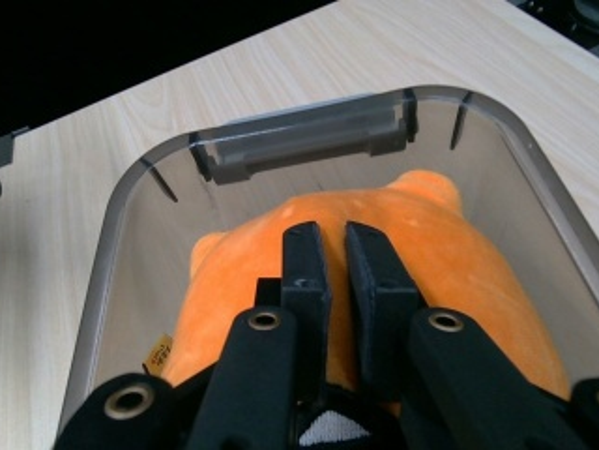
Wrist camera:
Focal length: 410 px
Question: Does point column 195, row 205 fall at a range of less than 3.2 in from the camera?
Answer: No.

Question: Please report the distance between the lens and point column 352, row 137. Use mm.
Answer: Roughly 183 mm.

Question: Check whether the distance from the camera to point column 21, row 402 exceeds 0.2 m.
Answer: Yes.

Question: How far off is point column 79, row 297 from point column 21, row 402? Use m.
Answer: Roughly 0.075 m.

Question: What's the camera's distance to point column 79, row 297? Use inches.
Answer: Roughly 11.6 in.

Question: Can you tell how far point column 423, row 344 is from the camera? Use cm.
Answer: Roughly 6.6 cm.

